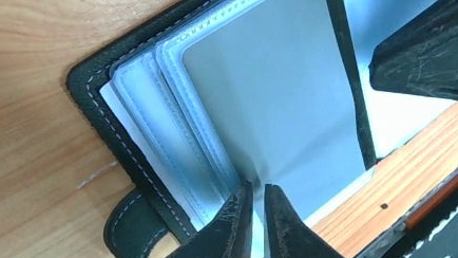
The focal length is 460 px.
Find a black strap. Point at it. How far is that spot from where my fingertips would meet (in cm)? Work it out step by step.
Where the fingertips would meet: at (256, 194), depth ≈ 14.9 cm
Black strap: at (135, 228), depth ≈ 14.1 cm
Forward = object depth − fingertip depth = 14.1 − 14.9 = -0.8 cm
Right of the fingertips ≈ -3.7 cm
Down from the fingertips ≈ 1.0 cm
Straight-line distance = √(forward² + right² + down²) = √((-0.8)² + (-3.7)² + 1.0²) = 3.9 cm
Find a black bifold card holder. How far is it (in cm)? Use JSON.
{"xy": [225, 98], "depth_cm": 13.4}
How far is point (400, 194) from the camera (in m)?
0.229
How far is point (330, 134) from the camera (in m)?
0.164
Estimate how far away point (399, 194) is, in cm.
22.8
